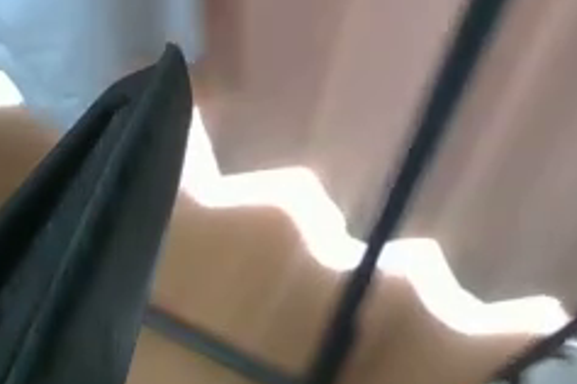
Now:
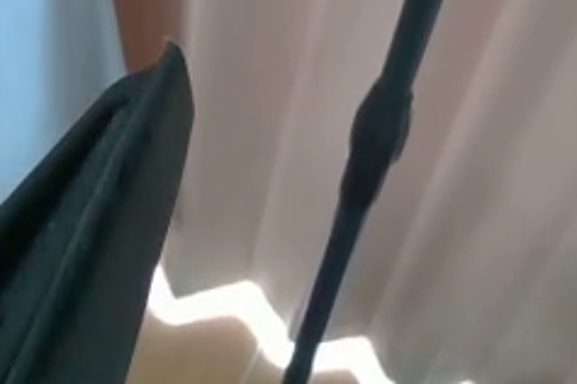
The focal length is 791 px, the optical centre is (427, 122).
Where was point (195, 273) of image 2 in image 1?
[243, 149]
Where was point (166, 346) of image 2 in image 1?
[204, 230]
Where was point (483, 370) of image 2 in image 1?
[566, 281]
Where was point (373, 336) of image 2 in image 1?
[442, 238]
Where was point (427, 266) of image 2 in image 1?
[515, 150]
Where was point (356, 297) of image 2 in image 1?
[425, 189]
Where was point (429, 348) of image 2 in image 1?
[507, 254]
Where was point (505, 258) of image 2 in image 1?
out of view
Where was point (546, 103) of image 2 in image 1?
out of view
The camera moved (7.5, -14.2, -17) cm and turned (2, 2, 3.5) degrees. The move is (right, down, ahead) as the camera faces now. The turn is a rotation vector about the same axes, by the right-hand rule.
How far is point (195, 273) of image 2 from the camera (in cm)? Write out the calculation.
In image 1: (243, 149)
Lens distortion: small
Without the rotation = (243, 149) rotated by (-2, -2, -3.5) degrees = (216, 189)
Disparity in y = 189 - 273 = -84 px
Pixels from centre = 189 - 122 = 67 px
Depth = (focal length * move down - pixels from centre * move ahead) / disparity = (791 * (-14.2) - 67 * (-17)) / (-84) = (-11232.2 - (-1139)) / (-84) = -10093.2 / (-84) = 120.2 cm
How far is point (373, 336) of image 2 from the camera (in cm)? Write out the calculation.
In image 1: (442, 238)
Lens distortion: small
Without the rotation = (442, 238) rotated by (-2, -2, -3.5) degrees = (422, 266)
Disparity in y = 266 - 336 = -70 px
Pixels from centre = 266 - 122 = 144 px
Depth = (focal length * move down - pixels from centre * move ahead) / disparity = (791 * (-14.2) - 144 * (-17)) / (-70) = (-11232.2 - (-2448)) / (-70) = -8784.2 / (-70) = 125.5 cm
